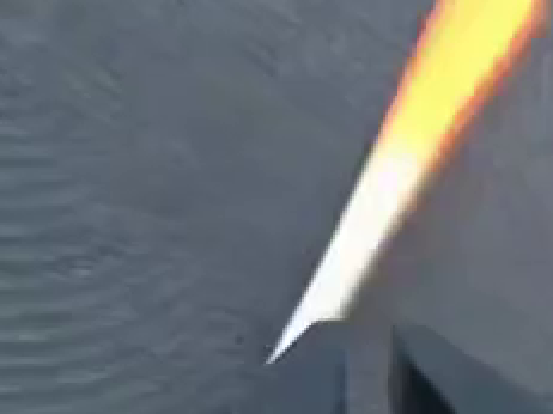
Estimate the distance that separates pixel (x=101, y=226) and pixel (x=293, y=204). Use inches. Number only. 1.7
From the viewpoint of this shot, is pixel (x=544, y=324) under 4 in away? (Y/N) N.
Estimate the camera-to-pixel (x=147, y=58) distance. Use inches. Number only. 6.9
